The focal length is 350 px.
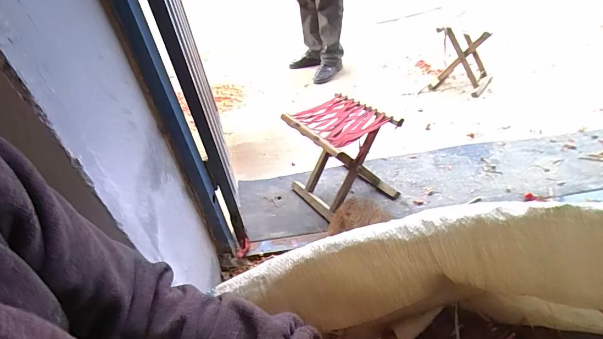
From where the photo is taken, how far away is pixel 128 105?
570mm

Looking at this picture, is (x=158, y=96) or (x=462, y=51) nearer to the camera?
(x=158, y=96)

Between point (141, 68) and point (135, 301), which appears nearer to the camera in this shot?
point (135, 301)

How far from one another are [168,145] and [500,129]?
131.8 cm

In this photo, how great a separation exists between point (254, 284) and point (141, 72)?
0.44m

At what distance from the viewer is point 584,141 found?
1269 millimetres

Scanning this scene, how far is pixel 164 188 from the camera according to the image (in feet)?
2.23

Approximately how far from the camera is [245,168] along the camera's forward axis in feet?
4.46

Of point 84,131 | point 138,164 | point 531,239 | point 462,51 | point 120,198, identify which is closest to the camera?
point 531,239

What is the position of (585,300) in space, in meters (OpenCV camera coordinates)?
(0.248, 0.114, 0.303)

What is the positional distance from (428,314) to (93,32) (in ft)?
1.87

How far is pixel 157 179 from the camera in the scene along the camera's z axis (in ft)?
2.16

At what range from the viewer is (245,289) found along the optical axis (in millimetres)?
392

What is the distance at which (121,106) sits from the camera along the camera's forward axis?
0.55 meters

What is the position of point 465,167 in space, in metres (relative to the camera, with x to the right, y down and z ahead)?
(0.589, -0.009, 1.247)

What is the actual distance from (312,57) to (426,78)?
2.215 ft

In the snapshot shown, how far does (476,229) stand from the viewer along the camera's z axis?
0.30m

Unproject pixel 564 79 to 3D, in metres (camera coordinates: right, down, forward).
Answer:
(1.351, -0.462, 1.786)

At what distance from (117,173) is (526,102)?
1682 millimetres

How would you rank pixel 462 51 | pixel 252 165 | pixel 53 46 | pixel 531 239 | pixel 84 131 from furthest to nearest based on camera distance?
pixel 462 51 → pixel 252 165 → pixel 84 131 → pixel 53 46 → pixel 531 239

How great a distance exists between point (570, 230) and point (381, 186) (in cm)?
90.1

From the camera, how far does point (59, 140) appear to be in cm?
40.8

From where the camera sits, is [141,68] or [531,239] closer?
[531,239]
